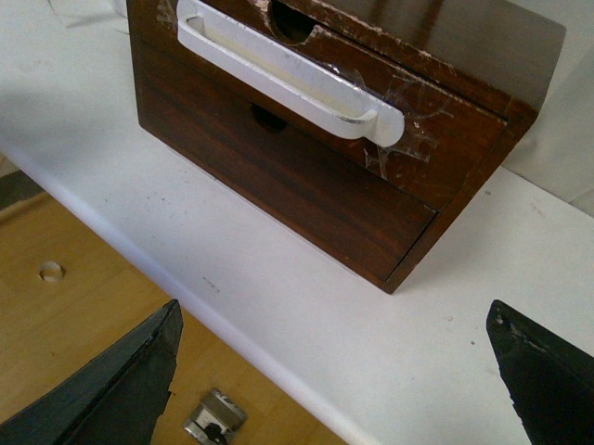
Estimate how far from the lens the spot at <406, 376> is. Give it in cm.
Its depth is about 31.8 cm.
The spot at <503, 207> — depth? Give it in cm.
51.8 cm or so.
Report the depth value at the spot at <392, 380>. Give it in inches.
Depth: 12.3 in.
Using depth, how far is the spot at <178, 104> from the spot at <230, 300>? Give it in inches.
About 8.2 in apart.
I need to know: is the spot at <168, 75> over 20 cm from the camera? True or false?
true
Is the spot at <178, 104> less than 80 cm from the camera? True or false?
true
